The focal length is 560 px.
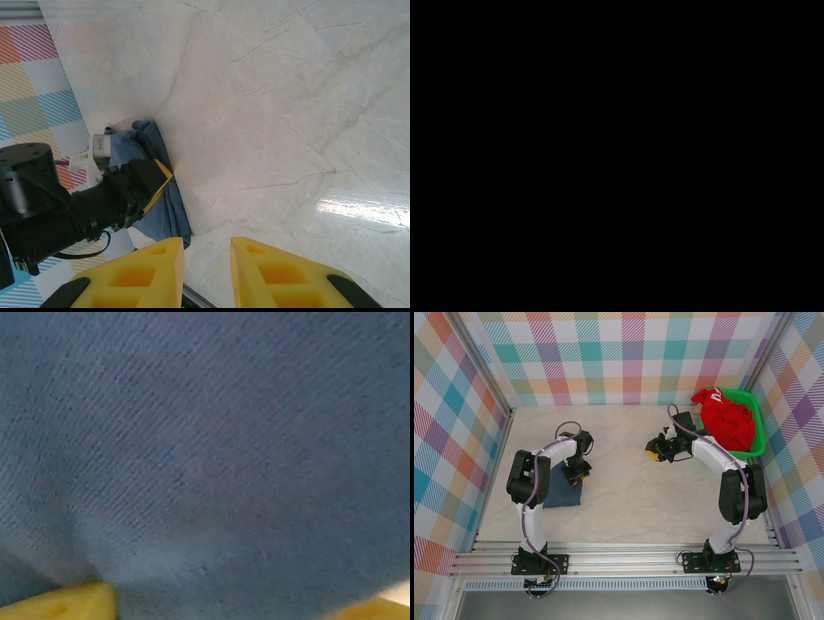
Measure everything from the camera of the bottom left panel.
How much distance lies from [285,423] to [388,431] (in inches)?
0.51

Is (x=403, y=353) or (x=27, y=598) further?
(x=27, y=598)

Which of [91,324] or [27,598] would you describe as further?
[27,598]

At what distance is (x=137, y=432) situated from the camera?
0.07 m

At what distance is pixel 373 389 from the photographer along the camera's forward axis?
2.70 inches

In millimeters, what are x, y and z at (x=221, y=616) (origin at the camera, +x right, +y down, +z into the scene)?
(2, 22, 84)

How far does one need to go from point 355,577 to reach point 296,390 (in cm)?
2.7

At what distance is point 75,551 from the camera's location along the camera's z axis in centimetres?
8.6

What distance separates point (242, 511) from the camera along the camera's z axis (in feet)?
0.26

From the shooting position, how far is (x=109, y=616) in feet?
0.29

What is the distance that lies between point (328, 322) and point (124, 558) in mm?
45

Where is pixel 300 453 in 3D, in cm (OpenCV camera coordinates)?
(1.3, -0.2, 7.4)

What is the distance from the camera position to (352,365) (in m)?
0.07

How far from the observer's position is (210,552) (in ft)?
0.27

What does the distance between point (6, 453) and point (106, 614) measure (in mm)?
29

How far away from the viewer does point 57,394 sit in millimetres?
74

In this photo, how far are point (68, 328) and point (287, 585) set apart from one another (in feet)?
0.15

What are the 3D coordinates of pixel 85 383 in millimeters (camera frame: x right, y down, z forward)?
(-16, -11, 72)

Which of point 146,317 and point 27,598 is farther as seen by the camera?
point 27,598

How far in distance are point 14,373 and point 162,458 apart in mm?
23

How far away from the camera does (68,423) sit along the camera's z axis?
76mm
